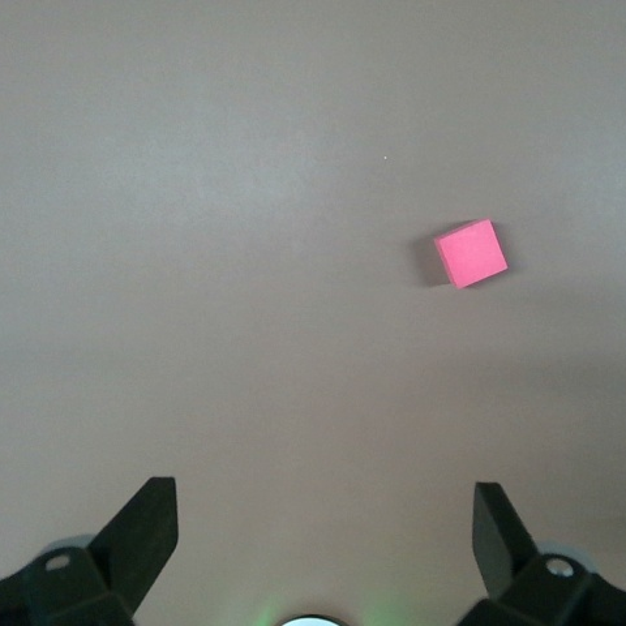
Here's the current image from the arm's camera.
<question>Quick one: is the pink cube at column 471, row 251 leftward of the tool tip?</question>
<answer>no</answer>
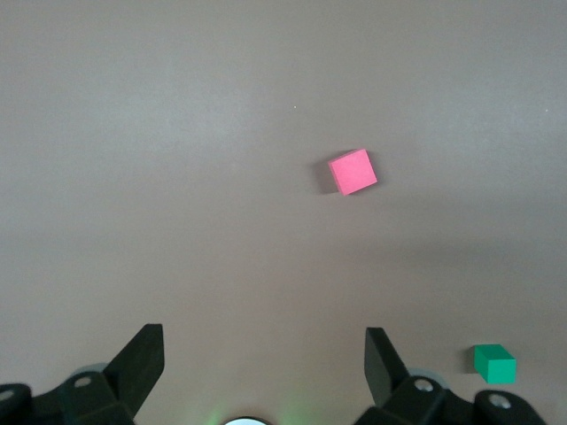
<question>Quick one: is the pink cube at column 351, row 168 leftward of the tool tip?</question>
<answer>no</answer>
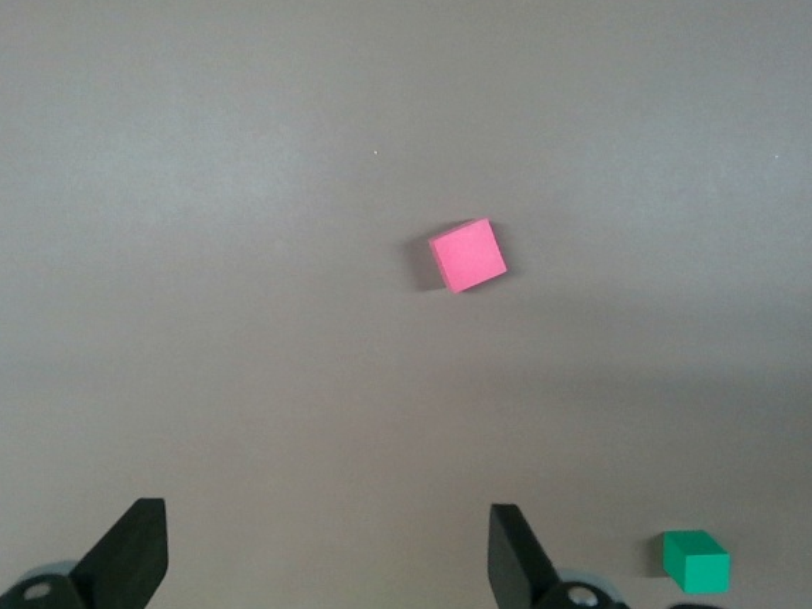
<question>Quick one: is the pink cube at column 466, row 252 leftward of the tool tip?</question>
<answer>no</answer>
